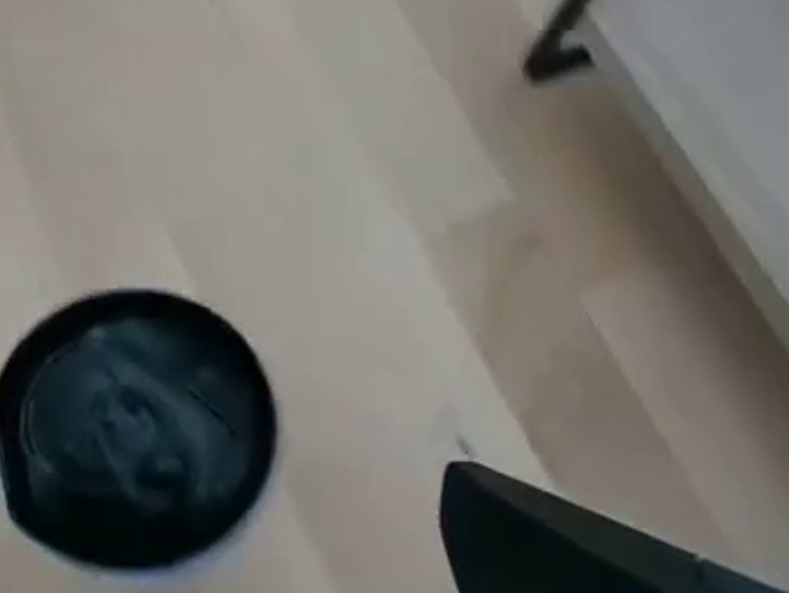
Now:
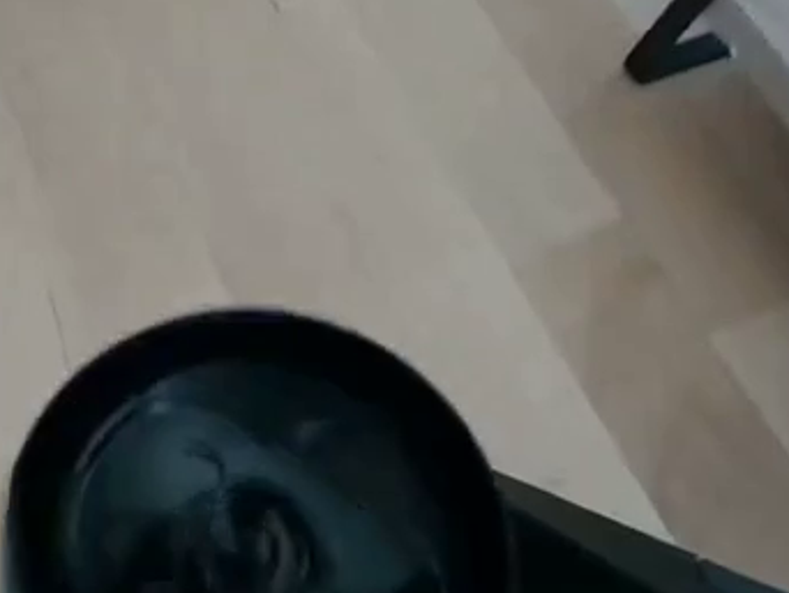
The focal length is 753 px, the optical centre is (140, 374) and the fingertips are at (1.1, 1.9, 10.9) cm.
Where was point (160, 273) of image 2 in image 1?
[129, 252]
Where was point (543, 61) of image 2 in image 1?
[453, 58]
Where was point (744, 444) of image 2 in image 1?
[604, 389]
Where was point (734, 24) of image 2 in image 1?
[595, 39]
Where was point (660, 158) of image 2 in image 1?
[548, 146]
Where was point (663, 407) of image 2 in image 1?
[540, 359]
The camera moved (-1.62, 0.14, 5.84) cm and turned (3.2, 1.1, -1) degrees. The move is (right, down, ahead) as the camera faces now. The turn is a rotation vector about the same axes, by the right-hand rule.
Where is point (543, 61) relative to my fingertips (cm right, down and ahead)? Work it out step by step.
Same point in image 1: (453, 58)
Lens distortion: small
With the camera's turn undone = (453, 58) rotated by (-3.2, -1.1, 1) degrees = (435, 114)
Parallax in x = 435 - 543 = -108 px
Pixels from centre = 435 - 140 = 295 px
Depth = (focal length * move right - pixels from centre * move ahead) / parallax = (753 * (-1.62) - 295 * 5.84) / (-108) = (-1219.86 - 1722.8) / (-108) = -2942.66 / (-108) = 27.2 cm
Right of the camera: about 14.7 cm
Down from the camera: about -11.5 cm
Offset = (right, down, depth) - fingertips = (14.7, -11.5, 27.2) - (1.1, 1.9, 10.9) = (13.6, -13.4, 16.3) cm
If I closed now, would that point be between the fingertips? no
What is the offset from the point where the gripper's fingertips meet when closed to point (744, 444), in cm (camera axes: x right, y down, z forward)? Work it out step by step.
Same point in image 1: (604, 389)
Lens distortion: small
With the camera's turn undone = (604, 389) rotated by (-3.2, -1.1, 1) degrees = (585, 439)
Parallax in x = 585 - 744 = -159 px
Pixels from centre = 585 - 140 = 445 px
Depth = (focal length * move right - pixels from centre * move ahead) / parallax = (753 * (-1.62) - 445 * 5.84) / (-159) = (-1219.86 - 2598.8) / (-159) = -3818.66 / (-159) = 24.0 cm
Right of the camera: about 19.5 cm
Down from the camera: about 2.3 cm
Offset = (right, down, depth) - fingertips = (19.5, 2.3, 24.0) - (1.1, 1.9, 10.9) = (18.4, 0.4, 13.1) cm
If I closed now, would that point be between the fingertips? no
